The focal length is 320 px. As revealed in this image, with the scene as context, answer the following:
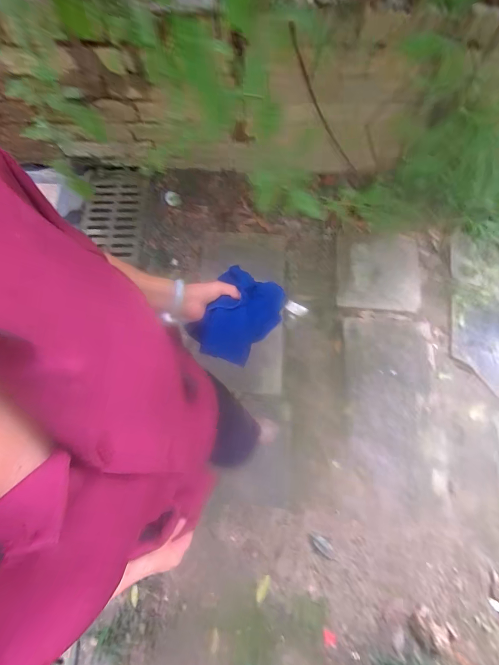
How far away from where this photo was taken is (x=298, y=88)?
4.247 ft

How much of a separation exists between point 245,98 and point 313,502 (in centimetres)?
168.2

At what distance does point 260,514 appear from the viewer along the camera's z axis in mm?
1221

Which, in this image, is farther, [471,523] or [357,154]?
[357,154]

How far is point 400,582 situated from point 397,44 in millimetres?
1880

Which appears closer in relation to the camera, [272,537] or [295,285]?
[272,537]

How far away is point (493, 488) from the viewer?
116.5cm

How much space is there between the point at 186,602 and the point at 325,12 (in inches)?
80.49

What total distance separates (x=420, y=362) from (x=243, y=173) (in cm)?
123.9

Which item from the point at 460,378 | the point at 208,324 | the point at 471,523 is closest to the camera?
the point at 208,324

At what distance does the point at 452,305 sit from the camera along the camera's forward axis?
136.8 cm

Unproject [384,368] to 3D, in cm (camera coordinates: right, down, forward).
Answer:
(55.3, 14.7, 129.7)

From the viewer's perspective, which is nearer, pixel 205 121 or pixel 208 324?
pixel 208 324

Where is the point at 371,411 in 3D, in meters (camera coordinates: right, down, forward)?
(0.474, 0.309, 1.231)

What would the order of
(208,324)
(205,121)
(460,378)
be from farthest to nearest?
(205,121) → (460,378) → (208,324)

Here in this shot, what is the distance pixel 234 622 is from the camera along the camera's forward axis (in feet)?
3.440

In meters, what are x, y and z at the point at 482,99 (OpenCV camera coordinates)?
(0.842, -0.844, 1.145)

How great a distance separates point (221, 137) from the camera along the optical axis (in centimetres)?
150.9

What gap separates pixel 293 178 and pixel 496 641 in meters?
1.959

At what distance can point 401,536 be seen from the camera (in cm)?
110.8

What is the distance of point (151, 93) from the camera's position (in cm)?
131.1

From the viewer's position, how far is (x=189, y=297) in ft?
1.874

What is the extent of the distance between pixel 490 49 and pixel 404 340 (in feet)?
3.409
